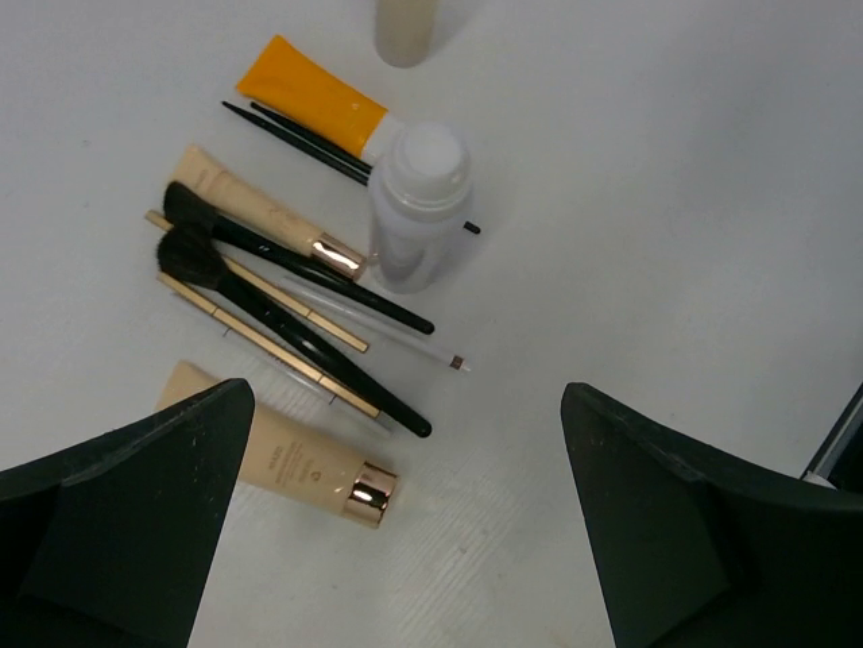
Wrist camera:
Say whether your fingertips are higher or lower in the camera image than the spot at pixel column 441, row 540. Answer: higher
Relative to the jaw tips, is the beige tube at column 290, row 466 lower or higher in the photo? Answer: lower
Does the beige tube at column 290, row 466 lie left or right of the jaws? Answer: left
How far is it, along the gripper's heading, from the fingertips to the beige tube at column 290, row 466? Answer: 3.9 centimetres
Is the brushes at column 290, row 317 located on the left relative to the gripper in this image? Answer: yes
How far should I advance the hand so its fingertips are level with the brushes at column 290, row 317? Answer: 11.9 centimetres
